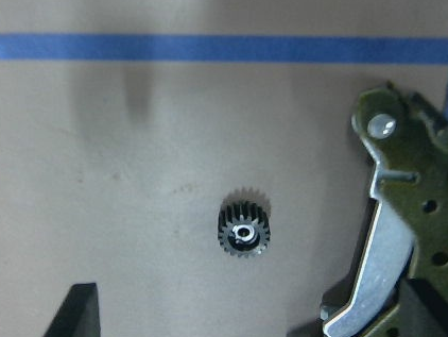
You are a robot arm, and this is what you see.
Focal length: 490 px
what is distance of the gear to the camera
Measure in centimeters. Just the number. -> 20.5
